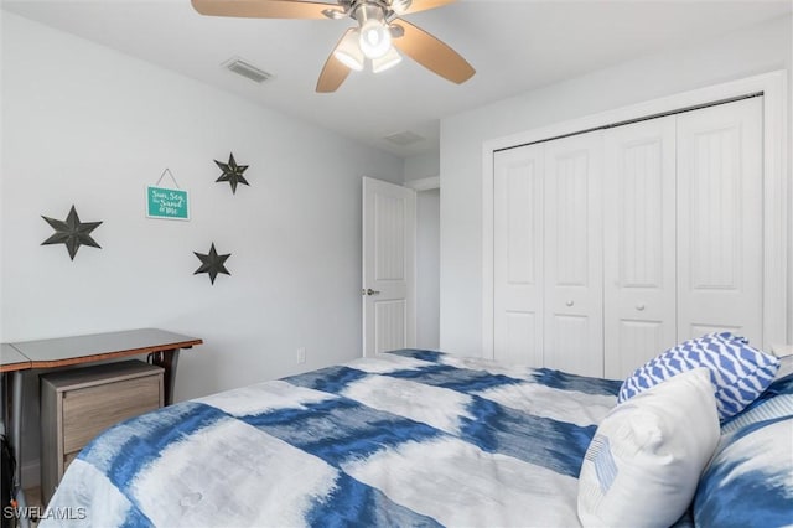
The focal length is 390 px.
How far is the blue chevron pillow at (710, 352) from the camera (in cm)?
91.1
